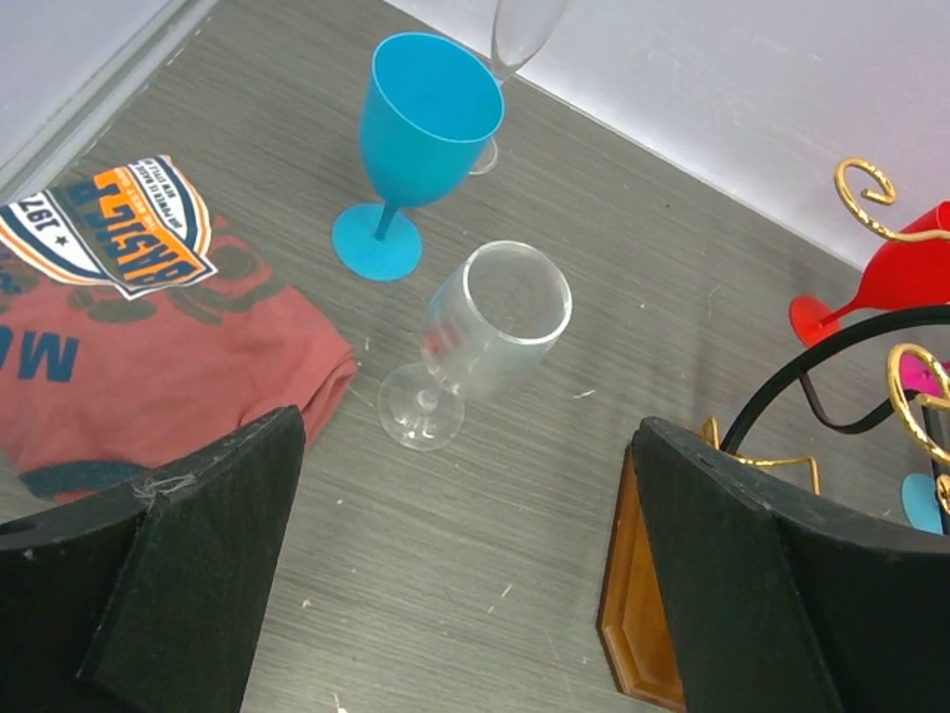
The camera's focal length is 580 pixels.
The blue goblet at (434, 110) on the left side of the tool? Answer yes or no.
yes
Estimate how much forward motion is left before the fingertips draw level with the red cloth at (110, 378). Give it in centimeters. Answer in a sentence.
The fingertips would draw even with the red cloth at (110, 378) after a forward move of 11.5 cm.
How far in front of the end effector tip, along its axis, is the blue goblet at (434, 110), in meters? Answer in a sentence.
Depth-wise, along the approach, the blue goblet at (434, 110) lies in front of the fingers by 0.295 m.
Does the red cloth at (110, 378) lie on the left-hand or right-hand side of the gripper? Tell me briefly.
The red cloth at (110, 378) lies to the gripper's left.
